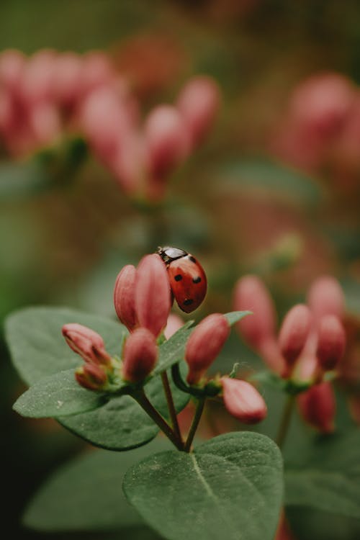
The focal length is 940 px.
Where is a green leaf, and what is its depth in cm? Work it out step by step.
Location: (57, 356)
Edges: (14, 313), (153, 437)
Size in the image = √((153 − 14)² + (437 − 313)²) = 186 px
Physical size ≈ 1.9 cm
Depth = focal length × physical size ÷ size in the image = 940 × 1.9 ÷ 186 = 9.6 cm
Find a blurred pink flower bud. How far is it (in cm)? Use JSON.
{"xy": [152, 294], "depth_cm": 8.6}
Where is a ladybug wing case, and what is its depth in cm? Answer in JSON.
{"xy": [187, 282], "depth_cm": 9.3}
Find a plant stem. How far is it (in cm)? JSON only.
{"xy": [171, 405], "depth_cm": 8.7}
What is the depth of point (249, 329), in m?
0.12
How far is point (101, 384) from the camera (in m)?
0.08
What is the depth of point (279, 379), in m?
0.10
